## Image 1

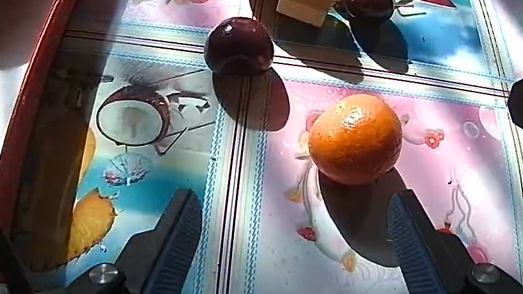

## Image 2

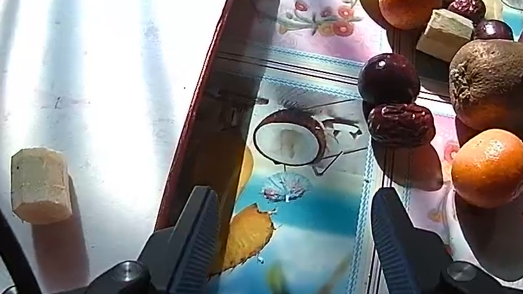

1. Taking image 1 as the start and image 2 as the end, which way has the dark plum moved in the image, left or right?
right
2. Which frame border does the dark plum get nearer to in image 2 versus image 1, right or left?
right
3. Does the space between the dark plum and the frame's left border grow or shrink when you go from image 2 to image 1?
shrink
